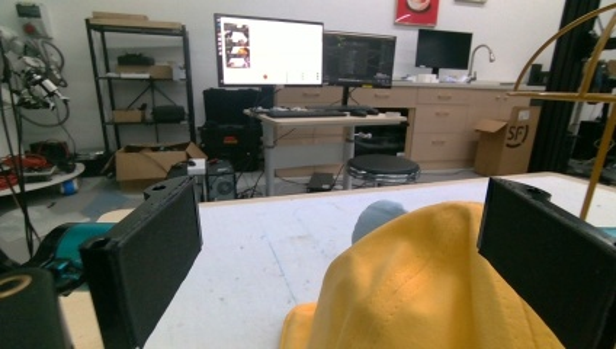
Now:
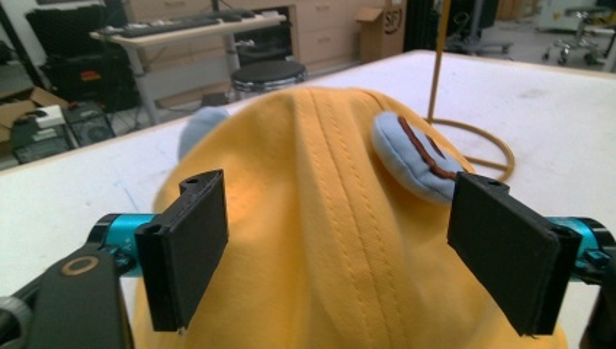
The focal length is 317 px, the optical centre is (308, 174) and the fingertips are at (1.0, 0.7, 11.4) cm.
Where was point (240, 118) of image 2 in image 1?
[418, 215]
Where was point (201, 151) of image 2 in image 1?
[381, 234]
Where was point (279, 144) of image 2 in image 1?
[450, 243]
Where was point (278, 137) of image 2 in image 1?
[450, 237]
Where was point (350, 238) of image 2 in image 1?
[523, 336]
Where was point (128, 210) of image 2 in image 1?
[272, 261]
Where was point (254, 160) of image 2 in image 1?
[425, 251]
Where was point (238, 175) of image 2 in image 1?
[411, 259]
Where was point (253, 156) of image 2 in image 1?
[425, 247]
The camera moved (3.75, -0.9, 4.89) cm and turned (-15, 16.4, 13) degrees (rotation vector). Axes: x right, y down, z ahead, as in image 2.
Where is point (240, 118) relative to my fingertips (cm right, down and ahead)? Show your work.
In image 1: (418, 215)
Lens distortion: small
Corrected for the turn = (418, 215) rotated by (15, -16.4, -13) degrees = (321, 117)
Parallax in x = 321 - 240 = 81 px
Pixels from centre = 321 - 308 = 13 px
Depth = (focal length · move right - pixels from centre · move ahead) / parallax = (317 · 3.75 - 13 · 4.89) / 81 = (1188.75 - 63.57) / 81 = 1125.18 / 81 = 13.9 cm
Right of the camera = (x - centre x) · depth / focal length = (240 - 308) · 13.9 / 317 = -3.0 cm
Down from the camera = (y - centre y) · depth / focal length = (118 - 174) · 13.9 / 317 = -2.5 cm
Offset = (right, down, depth) - fingertips = (-3.0, -2.5, 13.9) - (1.0, 0.7, 11.4) = (-4.0, -3.2, 2.5) cm
If I closed now, would that point be between the fingertips? no
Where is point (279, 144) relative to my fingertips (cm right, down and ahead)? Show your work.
In image 1: (450, 243)
Lens distortion: small
Corrected for the turn = (450, 243) rotated by (15, -16.4, -13) degrees = (352, 136)
Parallax in x = 352 - 279 = 73 px
Pixels from centre = 352 - 308 = 44 px
Depth = (focal length · move right - pixels from centre · move ahead) / parallax = (317 · 3.75 - 44 · 4.89) / 73 = (1188.75 - 215.16) / 73 = 973.59 / 73 = 13.3 cm
Right of the camera = (x - centre x) · depth / focal length = (279 - 308) · 13.3 / 317 = -1.2 cm
Down from the camera = (y - centre y) · depth / focal length = (144 - 174) · 13.3 / 317 = -1.3 cm
Offset = (right, down, depth) - fingertips = (-1.2, -1.3, 13.3) - (1.0, 0.7, 11.4) = (-2.2, -2.0, 1.9) cm
If I closed now, would that point be between the fingertips? no
